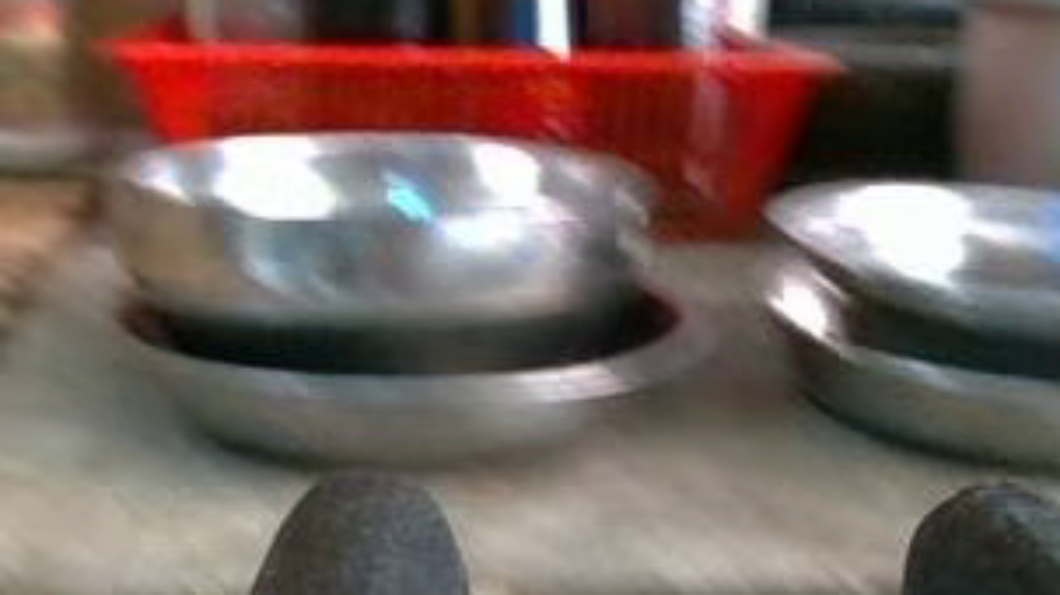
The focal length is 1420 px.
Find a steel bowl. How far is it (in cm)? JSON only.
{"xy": [285, 236], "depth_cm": 34.8}
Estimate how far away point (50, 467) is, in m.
0.36
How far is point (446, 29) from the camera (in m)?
0.65
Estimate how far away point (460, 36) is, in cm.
65.1
